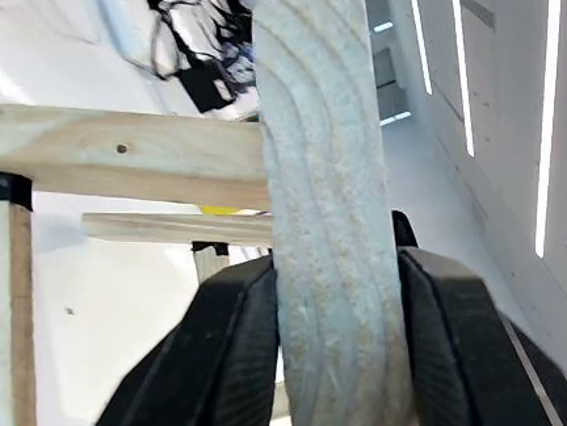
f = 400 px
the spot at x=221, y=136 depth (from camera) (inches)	5.0
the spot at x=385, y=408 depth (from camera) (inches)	3.0
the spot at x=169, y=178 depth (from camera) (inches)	5.0
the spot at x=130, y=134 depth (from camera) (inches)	5.1
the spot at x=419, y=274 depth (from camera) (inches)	2.8
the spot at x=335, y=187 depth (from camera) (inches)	3.4
